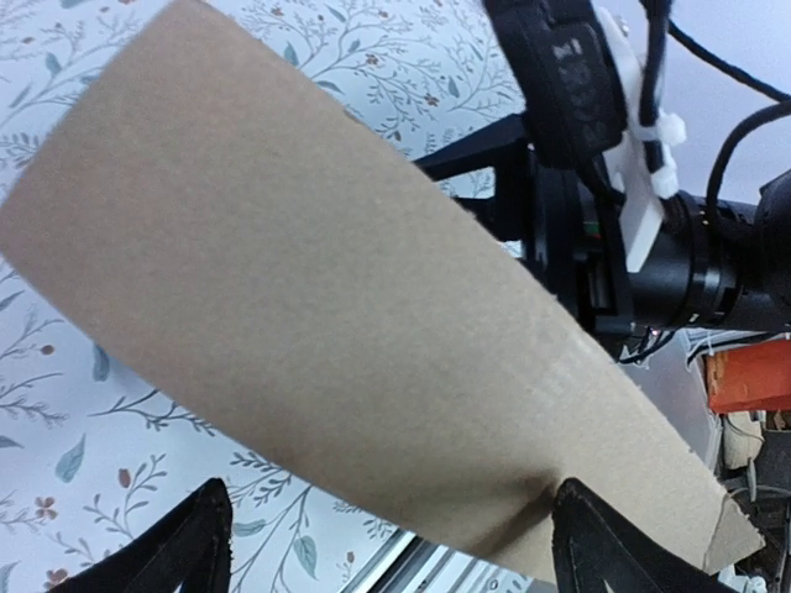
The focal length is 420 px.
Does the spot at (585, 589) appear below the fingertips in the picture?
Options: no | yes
yes
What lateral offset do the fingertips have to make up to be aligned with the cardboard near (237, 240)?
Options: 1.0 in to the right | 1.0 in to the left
1.0 in to the left
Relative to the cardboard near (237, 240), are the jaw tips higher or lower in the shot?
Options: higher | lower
lower
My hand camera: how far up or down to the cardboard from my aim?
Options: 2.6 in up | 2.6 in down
2.6 in up
